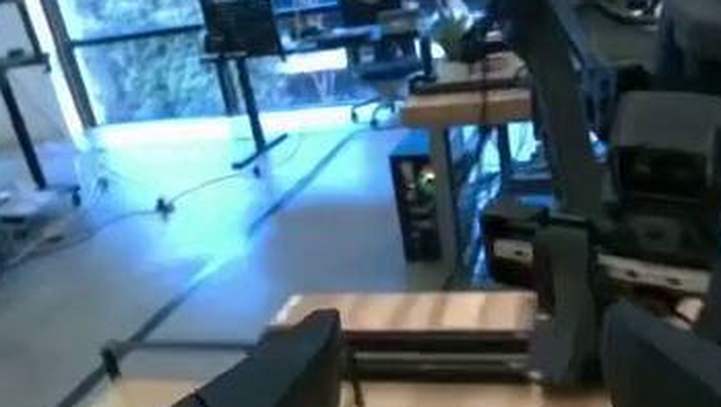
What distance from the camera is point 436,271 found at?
265.5cm

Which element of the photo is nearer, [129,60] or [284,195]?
[284,195]

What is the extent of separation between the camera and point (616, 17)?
0.481 meters

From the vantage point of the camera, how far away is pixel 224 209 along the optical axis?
3785 millimetres

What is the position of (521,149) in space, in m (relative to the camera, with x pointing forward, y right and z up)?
(3.083, 0.754, 0.248)

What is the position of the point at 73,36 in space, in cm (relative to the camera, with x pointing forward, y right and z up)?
(510.8, -210.5, 122.9)

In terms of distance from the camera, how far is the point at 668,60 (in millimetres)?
342

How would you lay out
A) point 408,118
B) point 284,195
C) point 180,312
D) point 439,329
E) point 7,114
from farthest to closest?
point 7,114
point 284,195
point 180,312
point 408,118
point 439,329

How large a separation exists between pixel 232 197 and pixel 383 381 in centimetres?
332.7

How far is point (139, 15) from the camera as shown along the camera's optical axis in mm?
4894

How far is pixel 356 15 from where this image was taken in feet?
13.295

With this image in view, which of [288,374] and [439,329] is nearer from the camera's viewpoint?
[288,374]

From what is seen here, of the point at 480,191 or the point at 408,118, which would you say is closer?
the point at 408,118

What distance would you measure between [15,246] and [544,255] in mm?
3876

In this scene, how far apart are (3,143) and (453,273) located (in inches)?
134.06

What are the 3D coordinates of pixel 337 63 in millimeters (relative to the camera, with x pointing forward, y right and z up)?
(4490, -143, 928)

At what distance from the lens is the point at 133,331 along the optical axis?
263.5cm

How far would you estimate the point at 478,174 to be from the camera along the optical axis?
9.174ft

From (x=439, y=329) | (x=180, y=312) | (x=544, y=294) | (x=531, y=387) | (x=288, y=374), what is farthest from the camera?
(x=180, y=312)

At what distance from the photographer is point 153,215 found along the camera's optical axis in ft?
12.846

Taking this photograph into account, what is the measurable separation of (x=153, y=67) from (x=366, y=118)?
1614 millimetres

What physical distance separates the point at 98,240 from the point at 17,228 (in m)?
0.548

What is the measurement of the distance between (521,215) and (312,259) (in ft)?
8.714
